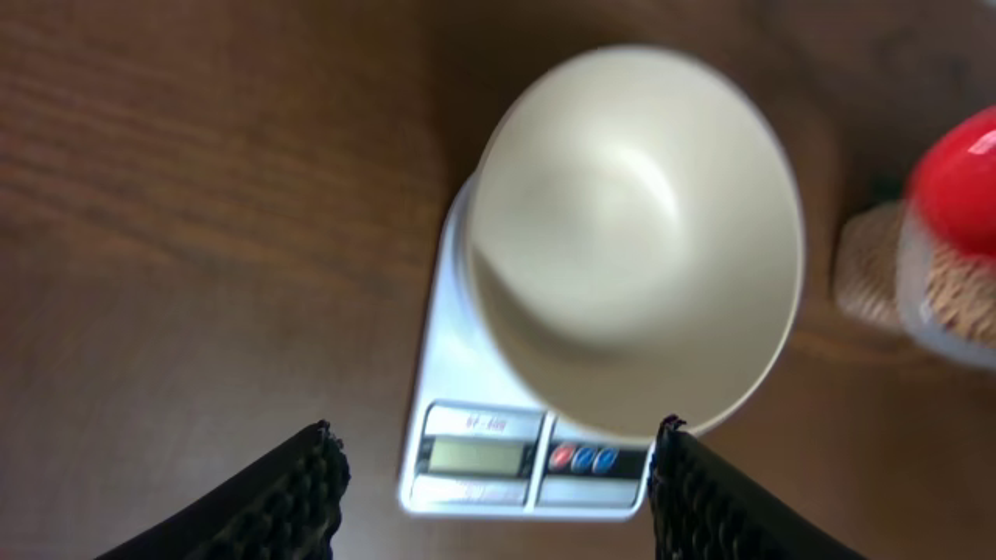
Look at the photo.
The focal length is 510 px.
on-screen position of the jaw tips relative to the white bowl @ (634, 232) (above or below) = below
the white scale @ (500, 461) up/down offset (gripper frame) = down: 5.6 inches
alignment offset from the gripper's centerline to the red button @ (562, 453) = right: 1.4 inches, then down: 5.8 inches
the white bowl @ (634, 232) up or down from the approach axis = down
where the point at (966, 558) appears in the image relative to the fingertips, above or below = below
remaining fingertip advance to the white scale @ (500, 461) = 5.4 inches
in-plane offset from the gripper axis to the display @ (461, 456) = left: 0.8 inches, then down: 5.3 inches
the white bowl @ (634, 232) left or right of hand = right
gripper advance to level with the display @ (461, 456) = 5.3 inches
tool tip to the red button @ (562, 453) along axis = 5.8 inches
